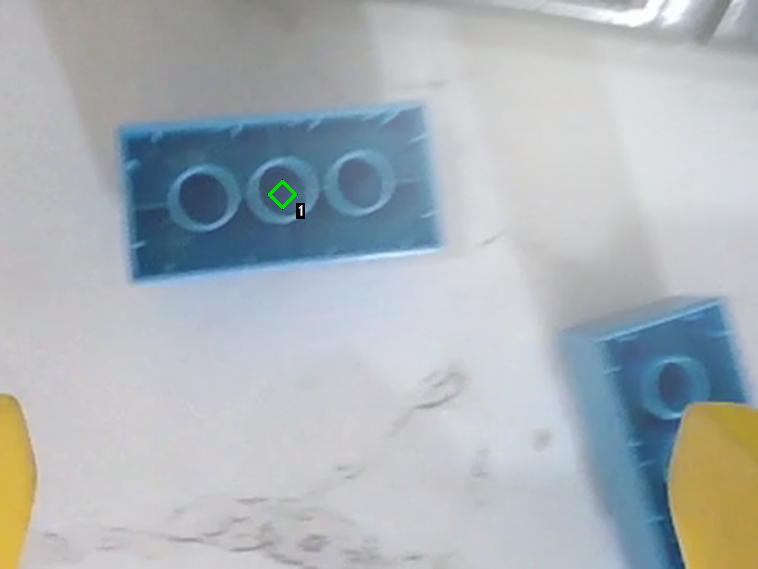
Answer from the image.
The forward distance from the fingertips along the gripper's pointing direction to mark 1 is 8.4 cm.
